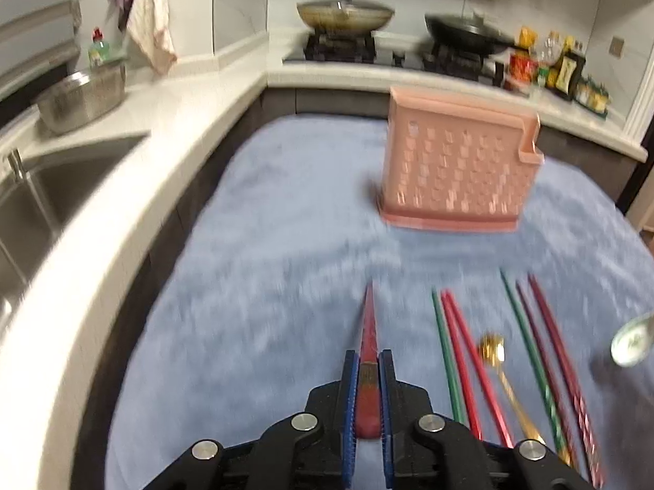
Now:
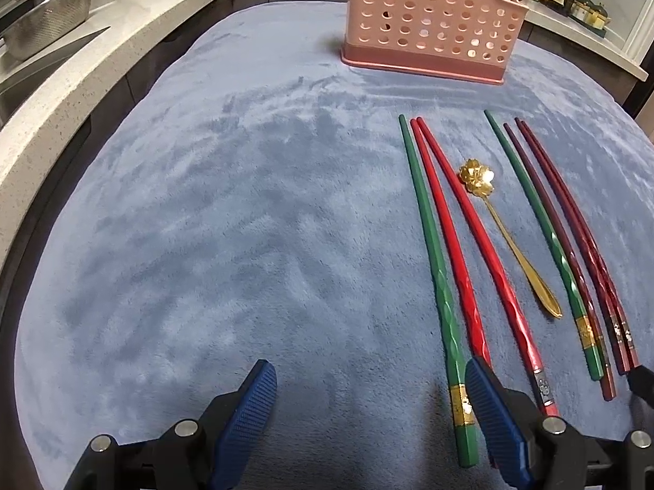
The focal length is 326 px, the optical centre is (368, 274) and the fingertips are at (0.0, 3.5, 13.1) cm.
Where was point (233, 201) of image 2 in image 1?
[311, 381]
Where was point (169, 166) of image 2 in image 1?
[249, 337]
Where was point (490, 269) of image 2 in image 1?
[497, 427]
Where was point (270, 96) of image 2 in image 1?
[323, 264]
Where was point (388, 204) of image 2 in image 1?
[425, 383]
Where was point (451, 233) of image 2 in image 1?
[470, 404]
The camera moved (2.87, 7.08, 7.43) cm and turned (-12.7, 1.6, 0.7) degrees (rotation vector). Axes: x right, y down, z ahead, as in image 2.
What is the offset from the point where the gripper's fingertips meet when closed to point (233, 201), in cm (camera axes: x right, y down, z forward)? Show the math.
Same point in image 1: (311, 381)
Lens distortion: too large to triangulate
Depth ~ 17.5 cm
Right of the camera ~ -7.8 cm
Down from the camera ~ -4.3 cm
From the fingertips = (right, down, depth) - fingertips = (-7.8, -4.3, 17.5) - (0.0, 3.5, 13.1) = (-7.8, -7.8, 4.4) cm
Would closing now pinch that exact spot? no
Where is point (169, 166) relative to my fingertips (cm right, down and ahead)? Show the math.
Same point in image 1: (249, 337)
Lens distortion: too large to triangulate
Depth ~ 18.3 cm
Right of the camera ~ -13.5 cm
Down from the camera ~ -7.3 cm
From the fingertips = (right, down, depth) - fingertips = (-13.5, -7.3, 18.3) - (0.0, 3.5, 13.1) = (-13.5, -10.8, 5.2) cm
Would closing now pinch that exact spot? no
